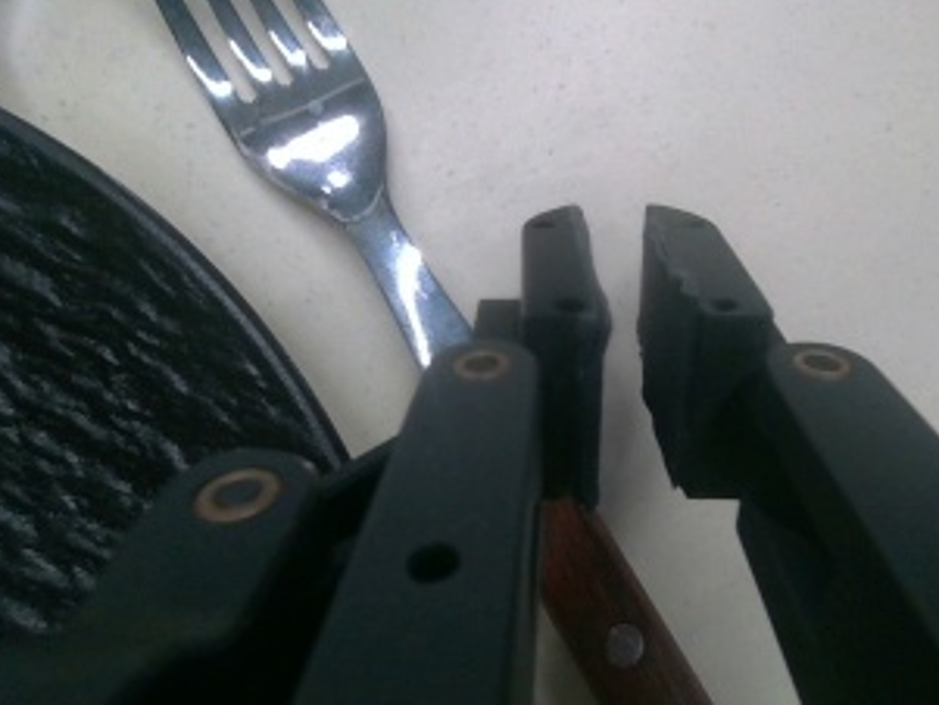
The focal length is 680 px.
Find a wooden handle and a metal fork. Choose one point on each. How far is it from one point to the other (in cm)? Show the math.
Wooden handle: pixel (619, 641), depth ≈ 10.0 cm
Metal fork: pixel (307, 123), depth ≈ 11.1 cm
Gap across the image ≈ 9.5 cm
Depth gap = 11.1 − 10.0 = 1.1 cm
Total distance = √(gap across the image² + depth gap²) = √(9.5² + 1.1²) = 9.6 cm
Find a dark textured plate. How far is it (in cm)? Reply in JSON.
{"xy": [101, 369], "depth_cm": 8.9}
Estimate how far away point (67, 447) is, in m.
0.089
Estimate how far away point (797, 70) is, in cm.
13.2
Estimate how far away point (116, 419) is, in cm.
8.9
